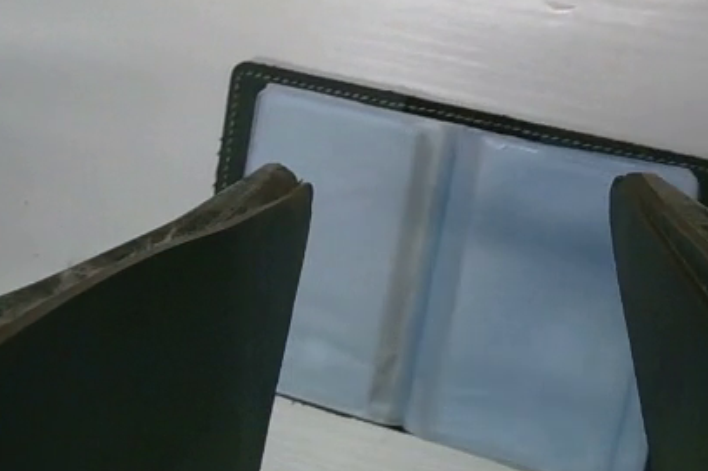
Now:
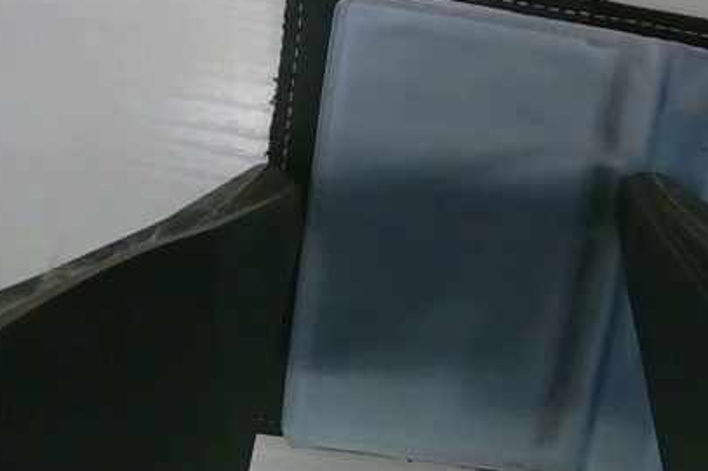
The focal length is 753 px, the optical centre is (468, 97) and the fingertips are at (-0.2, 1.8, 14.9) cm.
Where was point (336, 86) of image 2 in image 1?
[252, 144]
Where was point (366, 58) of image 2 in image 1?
[273, 129]
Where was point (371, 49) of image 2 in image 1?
[276, 123]
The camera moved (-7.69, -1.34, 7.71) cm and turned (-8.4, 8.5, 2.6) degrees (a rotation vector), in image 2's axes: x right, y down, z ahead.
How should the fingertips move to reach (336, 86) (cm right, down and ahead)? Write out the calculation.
Same point in image 1: (252, 144)
Lens distortion: small
Corrected for the turn = (252, 144) rotated by (8.4, -8.5, -2.6) degrees = (124, 46)
Shift in x = 124 - 336 = -212 px
Pixels from centre = 124 - 468 = -344 px
Depth = (focal length * move right - pixels from centre * move ahead) / shift = (753 * (-7.69) - (-344) * 7.71) / (-212) = (-5790.57 - (-2652.24)) / (-212) = -3138.33 / (-212) = 14.8 cm
Right of the camera = (x - centre x) * depth / focal length = (336 - 468) * 14.8 / 753 = -2.6 cm
Down from the camera = (y - centre y) * depth / focal length = (86 - 97) * 14.8 / 753 = -0.2 cm
From the fingertips = (right, down, depth) - fingertips = (-2.6, -0.2, 14.8) - (-0.2, 1.8, 14.9) = (-2.4, -2.0, -0.1) cm
Would the fingertips close on that exact spot? maybe
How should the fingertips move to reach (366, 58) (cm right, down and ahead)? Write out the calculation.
Same point in image 1: (273, 129)
Lens distortion: small
Corrected for the turn = (273, 129) rotated by (8.4, -8.5, -2.6) degrees = (146, 29)
Shift in x = 146 - 366 = -220 px
Pixels from centre = 146 - 468 = -322 px
Depth = (focal length * move right - pixels from centre * move ahead) / shift = (753 * (-7.69) - (-322) * 7.71) / (-220) = (-5790.57 - (-2482.62)) / (-220) = -3307.95 / (-220) = 15.0 cm
Right of the camera = (x - centre x) * depth / focal length = (366 - 468) * 15.0 / 753 = -2.0 cm
Down from the camera = (y - centre y) * depth / focal length = (58 - 97) * 15.0 / 753 = -0.8 cm
From the fingertips = (right, down, depth) - fingertips = (-2.0, -0.8, 15.0) - (-0.2, 1.8, 14.9) = (-1.8, -2.6, 0.1) cm
Would the fingertips close on that exact spot? no
